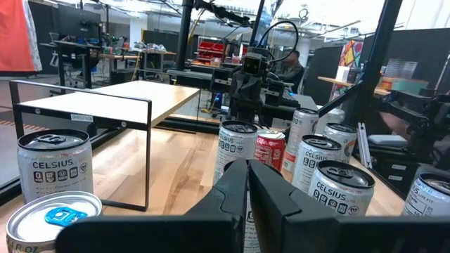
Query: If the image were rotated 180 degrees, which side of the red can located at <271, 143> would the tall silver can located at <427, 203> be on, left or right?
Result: Left
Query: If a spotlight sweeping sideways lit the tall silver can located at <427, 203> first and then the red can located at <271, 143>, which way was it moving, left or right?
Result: Left
